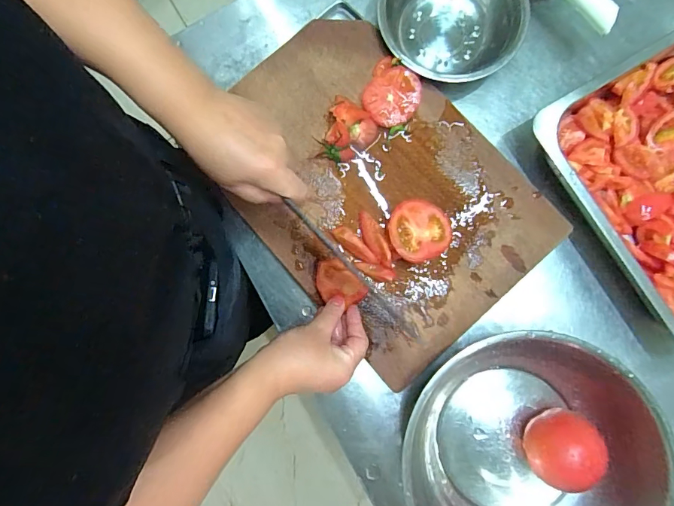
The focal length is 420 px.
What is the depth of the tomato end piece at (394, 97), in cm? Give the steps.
Edges: (406, 67), (377, 125)
True span ≈ 7.7 cm
Apparent span = sqrt((406 - 377)^2 + (125 - 67)^2) = 65 px
Depth = focal length * true span / apparent span = 420 * 7.7 / 65 = 49.8 cm
